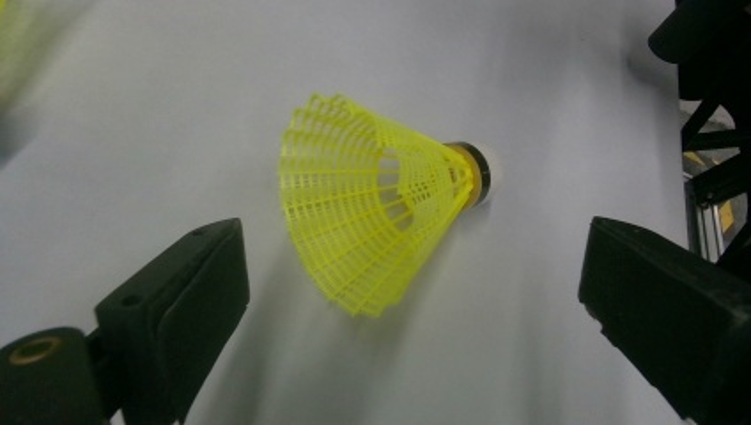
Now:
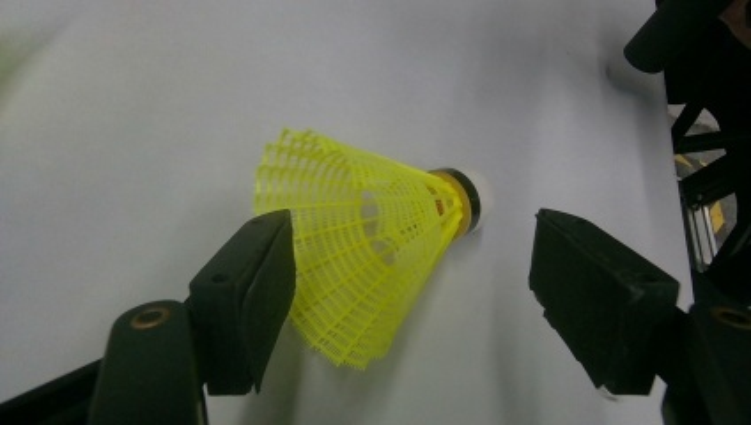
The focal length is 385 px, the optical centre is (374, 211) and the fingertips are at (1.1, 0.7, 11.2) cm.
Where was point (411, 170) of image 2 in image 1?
[431, 142]
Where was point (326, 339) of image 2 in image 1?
[342, 293]
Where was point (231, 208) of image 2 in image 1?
[256, 170]
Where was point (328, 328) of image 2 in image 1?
[344, 284]
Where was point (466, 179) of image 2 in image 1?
[479, 153]
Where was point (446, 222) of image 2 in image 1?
[458, 192]
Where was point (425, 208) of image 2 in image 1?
[441, 178]
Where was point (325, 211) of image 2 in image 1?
[344, 177]
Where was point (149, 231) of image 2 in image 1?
[180, 189]
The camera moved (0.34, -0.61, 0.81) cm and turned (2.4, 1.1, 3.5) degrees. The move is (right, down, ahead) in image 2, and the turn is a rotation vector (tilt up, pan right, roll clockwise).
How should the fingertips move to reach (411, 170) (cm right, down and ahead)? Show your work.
In image 1: (431, 142)
Lens distortion: small, but the parallax is too slight for a reliable depth
Depth by eye ≈ 11.5 cm
Right of the camera = (x - centre x) · depth / focal length = (411 - 374) · 11.5 / 385 = 1.1 cm
Down from the camera = (y - centre y) · depth / focal length = (170 - 211) · 11.5 / 385 = -1.2 cm
From the fingertips = (right, down, depth) - fingertips = (1.1, -1.2, 11.5) - (1.1, 0.7, 11.2) = (0.0, -1.9, 0.3) cm
If I closed now, would that point be between the fingertips? maybe
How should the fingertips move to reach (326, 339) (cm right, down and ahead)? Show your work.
In image 1: (342, 293)
Lens distortion: small
Without the rotation = (342, 293) rotated by (-2.4, -1.1, -3.5) degrees = (340, 312)
Disparity in y = 312 - 339 = -27 px
Pixels from centre = 312 - 211 = 101 px
Depth = (focal length · move down - pixels from centre · move ahead) / disparity = (385 · (-0.61) - 101 · 0.81) / (-27) = (-234.85 - 81.81) / (-27) = -316.66 / (-27) = 11.7 cm
Right of the camera = (x - centre x) · depth / focal length = (326 - 374) · 11.7 / 385 = -1.5 cm
Down from the camera = (y - centre y) · depth / focal length = (339 - 211) · 11.7 / 385 = 3.9 cm
From the fingertips = (right, down, depth) - fingertips = (-1.5, 3.9, 11.7) - (1.1, 0.7, 11.2) = (-2.6, 3.2, 0.5) cm
If I closed now, would that point be between the fingertips? no
